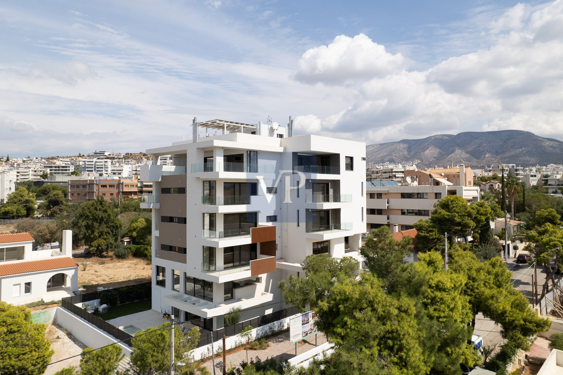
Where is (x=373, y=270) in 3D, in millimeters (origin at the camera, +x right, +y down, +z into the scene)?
(5414, 4877, 20594)

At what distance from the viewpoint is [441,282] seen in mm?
17312

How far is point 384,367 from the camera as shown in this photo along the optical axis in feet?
44.3

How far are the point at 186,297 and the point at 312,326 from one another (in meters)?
10.0

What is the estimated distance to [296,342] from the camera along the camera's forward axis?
19.3 m

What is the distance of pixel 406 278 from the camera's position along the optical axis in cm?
1752

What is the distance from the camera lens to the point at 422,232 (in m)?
38.3

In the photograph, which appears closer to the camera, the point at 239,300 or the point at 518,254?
the point at 239,300

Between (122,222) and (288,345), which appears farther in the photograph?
(122,222)

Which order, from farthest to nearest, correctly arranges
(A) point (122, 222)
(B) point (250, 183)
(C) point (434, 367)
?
(A) point (122, 222)
(B) point (250, 183)
(C) point (434, 367)

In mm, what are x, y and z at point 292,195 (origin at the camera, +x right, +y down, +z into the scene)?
(870, 629, 27656)

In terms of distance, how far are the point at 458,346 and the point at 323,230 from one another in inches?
514

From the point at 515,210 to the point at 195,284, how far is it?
237 feet

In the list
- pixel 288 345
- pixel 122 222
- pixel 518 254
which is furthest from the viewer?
pixel 122 222

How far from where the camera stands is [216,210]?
23281mm

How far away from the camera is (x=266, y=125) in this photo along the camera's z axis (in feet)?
96.1

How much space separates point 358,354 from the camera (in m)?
13.2

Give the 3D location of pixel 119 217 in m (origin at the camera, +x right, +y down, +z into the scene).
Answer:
(-29.35, 5.35, 63.50)

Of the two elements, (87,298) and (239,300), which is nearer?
(239,300)

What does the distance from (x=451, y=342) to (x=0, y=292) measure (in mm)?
34253

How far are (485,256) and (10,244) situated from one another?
4697 centimetres

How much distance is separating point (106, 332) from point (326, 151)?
19.8m

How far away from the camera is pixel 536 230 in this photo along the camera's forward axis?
35406 mm
